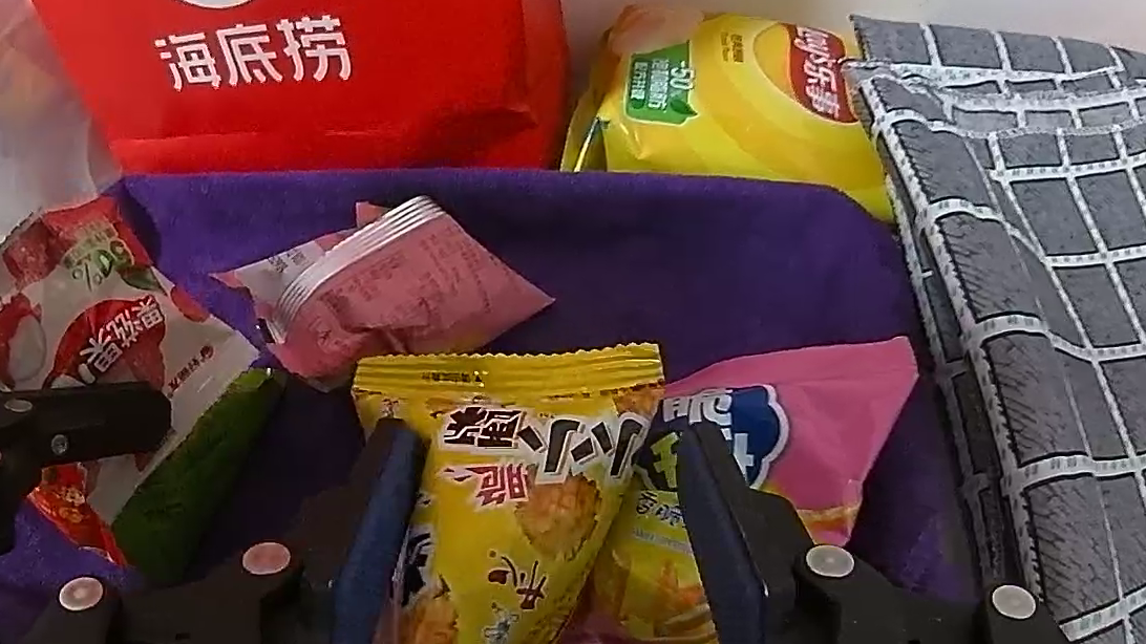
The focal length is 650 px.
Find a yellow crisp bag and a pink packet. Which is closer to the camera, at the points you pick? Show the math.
Yellow crisp bag: pixel (532, 439), depth ~ 11.6 cm
Pink packet: pixel (409, 283), depth ~ 18.9 cm
Depths: 11.6 < 18.9
Closer: yellow crisp bag
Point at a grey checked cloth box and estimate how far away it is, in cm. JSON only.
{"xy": [1062, 179], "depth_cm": 20.7}
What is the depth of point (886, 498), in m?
0.139
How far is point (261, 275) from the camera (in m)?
0.188
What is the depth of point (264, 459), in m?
0.197
